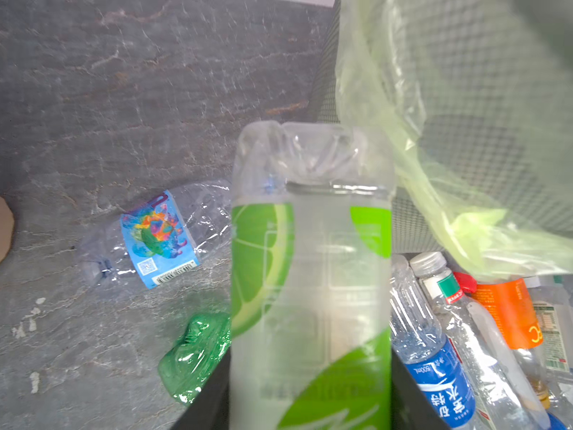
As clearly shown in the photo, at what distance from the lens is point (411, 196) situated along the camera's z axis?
109mm

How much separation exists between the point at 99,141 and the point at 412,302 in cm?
40.2

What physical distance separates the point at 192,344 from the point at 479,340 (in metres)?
0.309

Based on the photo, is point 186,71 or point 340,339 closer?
point 340,339

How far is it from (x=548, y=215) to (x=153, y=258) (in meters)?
0.265

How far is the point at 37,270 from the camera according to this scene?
27.1 cm

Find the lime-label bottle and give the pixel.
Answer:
(311,261)

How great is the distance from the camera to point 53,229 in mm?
281

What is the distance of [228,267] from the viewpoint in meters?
0.296

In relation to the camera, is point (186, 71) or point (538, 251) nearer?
point (538, 251)

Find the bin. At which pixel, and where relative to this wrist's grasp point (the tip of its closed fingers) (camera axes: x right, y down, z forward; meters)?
[496,167], offset (0.067, -0.065, -0.016)

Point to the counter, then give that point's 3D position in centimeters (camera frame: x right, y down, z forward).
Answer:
(106,93), at (-22.4, -14.2, 31.9)

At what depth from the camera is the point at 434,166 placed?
0.093 meters

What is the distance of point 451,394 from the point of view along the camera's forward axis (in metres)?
0.237

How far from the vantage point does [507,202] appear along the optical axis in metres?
0.087

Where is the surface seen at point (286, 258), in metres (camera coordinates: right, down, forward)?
(0.000, 0.011, 0.063)

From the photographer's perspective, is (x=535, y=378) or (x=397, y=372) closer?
(x=397, y=372)

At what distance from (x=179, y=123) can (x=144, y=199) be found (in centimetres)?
10.1

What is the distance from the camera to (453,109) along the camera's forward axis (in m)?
0.076

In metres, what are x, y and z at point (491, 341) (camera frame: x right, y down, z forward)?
(0.235, 0.136, 0.260)
